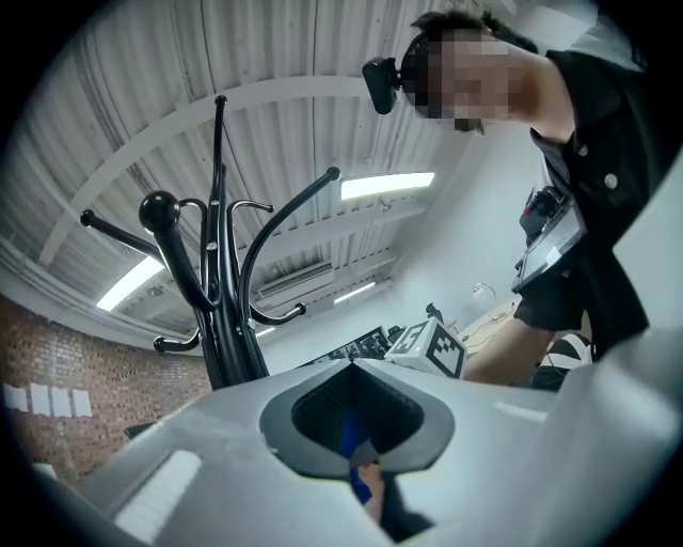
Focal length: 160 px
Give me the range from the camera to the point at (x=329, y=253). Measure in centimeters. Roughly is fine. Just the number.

325

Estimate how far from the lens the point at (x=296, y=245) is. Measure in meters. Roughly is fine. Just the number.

2.17

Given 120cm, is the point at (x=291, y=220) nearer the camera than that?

Nope

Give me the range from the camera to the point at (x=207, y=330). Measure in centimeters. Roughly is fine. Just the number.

12

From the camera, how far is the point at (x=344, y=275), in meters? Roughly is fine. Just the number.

4.14

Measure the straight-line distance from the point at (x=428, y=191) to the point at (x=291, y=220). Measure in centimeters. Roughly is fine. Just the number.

247

